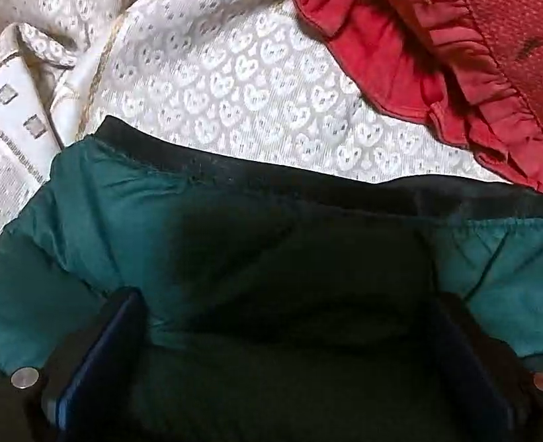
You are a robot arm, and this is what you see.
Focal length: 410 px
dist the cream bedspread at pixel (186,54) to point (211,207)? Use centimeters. 10.3 cm.
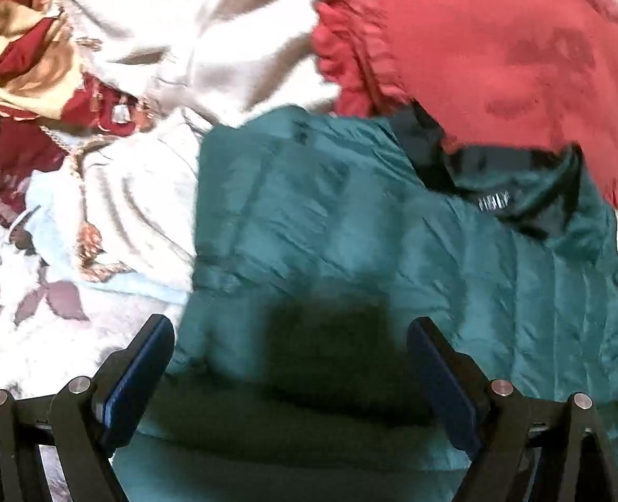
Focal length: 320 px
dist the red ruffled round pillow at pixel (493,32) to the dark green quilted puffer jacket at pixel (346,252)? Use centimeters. 20.4 cm.
